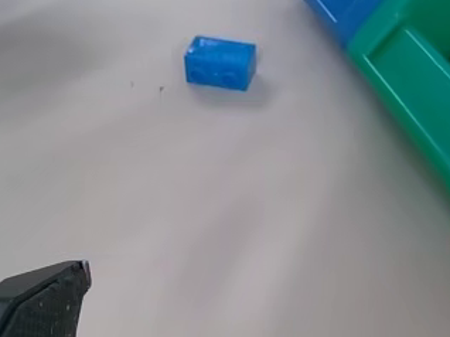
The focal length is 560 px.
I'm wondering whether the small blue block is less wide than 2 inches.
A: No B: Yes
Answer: B
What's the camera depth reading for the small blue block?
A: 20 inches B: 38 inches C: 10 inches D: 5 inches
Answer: C
